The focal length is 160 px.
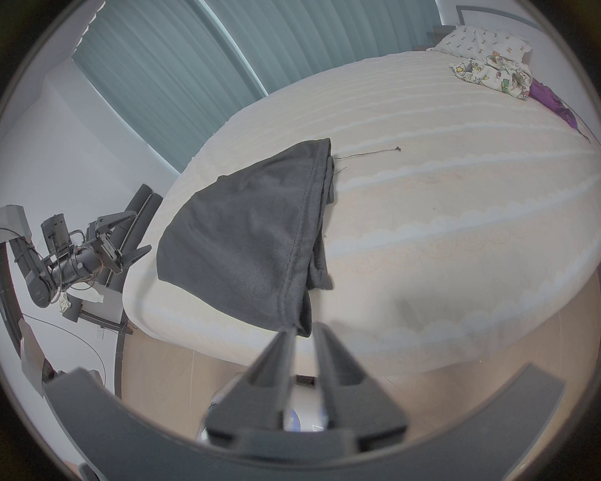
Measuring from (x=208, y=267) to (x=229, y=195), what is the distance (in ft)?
0.316

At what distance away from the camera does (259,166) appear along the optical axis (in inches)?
7.98

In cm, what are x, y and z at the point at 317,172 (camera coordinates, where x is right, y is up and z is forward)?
(1.7, 6.9, 15.5)

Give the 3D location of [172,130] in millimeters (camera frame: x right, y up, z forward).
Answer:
(-1452, 1251, 1312)

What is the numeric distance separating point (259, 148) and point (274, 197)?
0.242 metres

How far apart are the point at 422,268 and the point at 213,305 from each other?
0.620ft

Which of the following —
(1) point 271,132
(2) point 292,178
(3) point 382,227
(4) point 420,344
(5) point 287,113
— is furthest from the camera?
(5) point 287,113

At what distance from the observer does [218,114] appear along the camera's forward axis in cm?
128.6

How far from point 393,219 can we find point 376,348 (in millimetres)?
100

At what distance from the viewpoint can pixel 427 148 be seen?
146 millimetres

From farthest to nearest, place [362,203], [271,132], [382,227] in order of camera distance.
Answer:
[271,132] > [362,203] > [382,227]

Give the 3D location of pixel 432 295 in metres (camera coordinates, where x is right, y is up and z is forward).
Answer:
(0.089, -0.037, 0.087)

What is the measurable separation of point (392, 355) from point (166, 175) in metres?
2.499

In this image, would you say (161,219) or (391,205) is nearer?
(391,205)

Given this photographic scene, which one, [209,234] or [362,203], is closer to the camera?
[362,203]

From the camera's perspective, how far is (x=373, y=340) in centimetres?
9.3

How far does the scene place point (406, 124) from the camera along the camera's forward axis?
181 mm

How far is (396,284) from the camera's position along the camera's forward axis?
10.1 cm

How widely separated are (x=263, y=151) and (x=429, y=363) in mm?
399

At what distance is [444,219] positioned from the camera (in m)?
0.105

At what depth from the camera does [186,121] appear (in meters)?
1.273

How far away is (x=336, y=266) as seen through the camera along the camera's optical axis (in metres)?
0.127

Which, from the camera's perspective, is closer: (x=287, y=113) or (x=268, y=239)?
(x=268, y=239)
